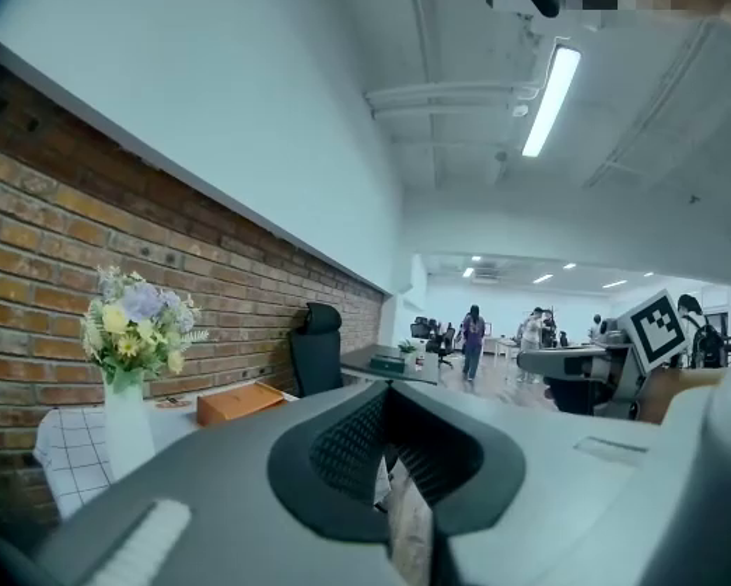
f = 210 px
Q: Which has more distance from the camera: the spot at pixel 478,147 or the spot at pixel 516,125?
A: the spot at pixel 478,147
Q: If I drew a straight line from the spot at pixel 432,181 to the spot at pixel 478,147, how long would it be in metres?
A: ~0.97 m
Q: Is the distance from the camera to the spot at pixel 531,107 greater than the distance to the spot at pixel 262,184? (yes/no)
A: yes
